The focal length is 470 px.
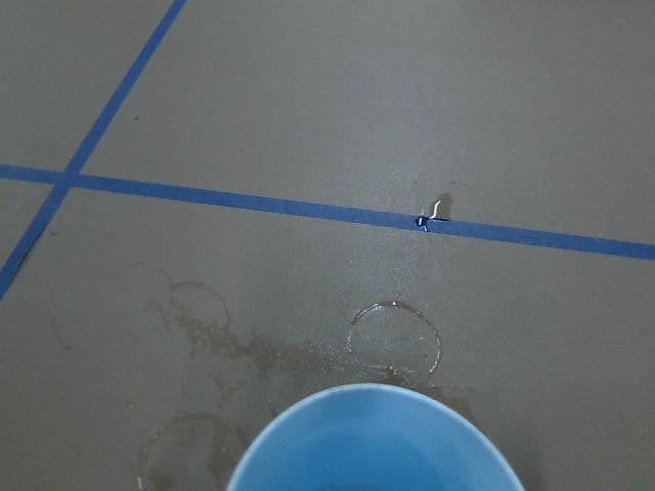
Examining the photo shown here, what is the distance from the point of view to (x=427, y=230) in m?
0.261

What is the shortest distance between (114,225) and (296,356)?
0.422ft

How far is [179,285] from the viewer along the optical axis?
0.795ft

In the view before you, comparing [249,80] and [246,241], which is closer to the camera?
[246,241]

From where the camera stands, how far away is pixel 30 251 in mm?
254

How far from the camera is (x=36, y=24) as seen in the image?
36.9 cm

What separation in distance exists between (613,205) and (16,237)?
0.336 meters

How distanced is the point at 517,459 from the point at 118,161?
0.878ft

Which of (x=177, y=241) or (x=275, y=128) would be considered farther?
(x=275, y=128)

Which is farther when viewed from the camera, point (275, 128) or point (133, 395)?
point (275, 128)

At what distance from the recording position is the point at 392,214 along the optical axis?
267mm

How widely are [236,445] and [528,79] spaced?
0.300m

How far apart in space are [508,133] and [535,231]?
7.7 centimetres

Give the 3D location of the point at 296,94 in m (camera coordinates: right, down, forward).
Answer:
(-0.022, -0.102, 0.323)

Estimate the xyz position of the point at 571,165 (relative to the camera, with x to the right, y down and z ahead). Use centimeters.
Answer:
(14.9, -4.8, 28.8)

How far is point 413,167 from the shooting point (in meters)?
0.287

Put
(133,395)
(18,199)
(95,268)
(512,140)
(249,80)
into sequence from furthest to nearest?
1. (249,80)
2. (512,140)
3. (18,199)
4. (95,268)
5. (133,395)

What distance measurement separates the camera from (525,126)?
1.005 ft

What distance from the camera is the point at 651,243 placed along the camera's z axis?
25.6cm

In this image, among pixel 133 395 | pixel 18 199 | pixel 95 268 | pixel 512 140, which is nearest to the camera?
pixel 133 395

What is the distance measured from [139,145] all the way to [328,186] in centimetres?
12.3

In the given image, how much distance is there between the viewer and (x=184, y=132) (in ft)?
0.995

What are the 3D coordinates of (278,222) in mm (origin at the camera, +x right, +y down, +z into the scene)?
(-27, -12, 264)
